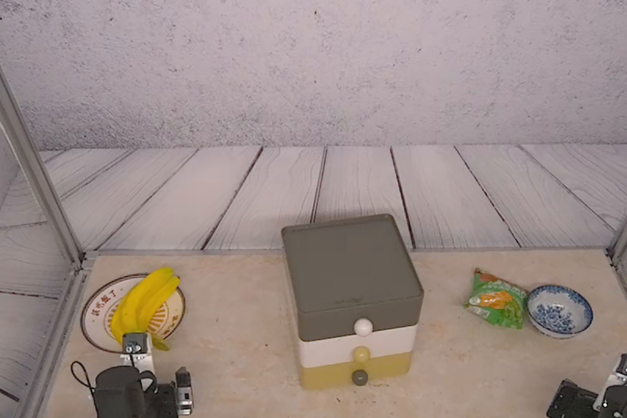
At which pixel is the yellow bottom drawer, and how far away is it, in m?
(361, 372), 0.998 m
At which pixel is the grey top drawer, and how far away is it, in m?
(350, 276), 0.911 m
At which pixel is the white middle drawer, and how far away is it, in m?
(385, 343), 0.945 m
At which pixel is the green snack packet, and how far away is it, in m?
(497, 301), 1.083 m
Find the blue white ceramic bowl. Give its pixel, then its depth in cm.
(552, 309), 111.7 cm
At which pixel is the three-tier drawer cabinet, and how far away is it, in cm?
(354, 285), 89.6 cm
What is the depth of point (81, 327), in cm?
108.7
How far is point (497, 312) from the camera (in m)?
1.089
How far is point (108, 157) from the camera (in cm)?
109.3
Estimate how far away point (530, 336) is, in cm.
107.7
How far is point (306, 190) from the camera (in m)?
1.155
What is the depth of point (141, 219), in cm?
120.9
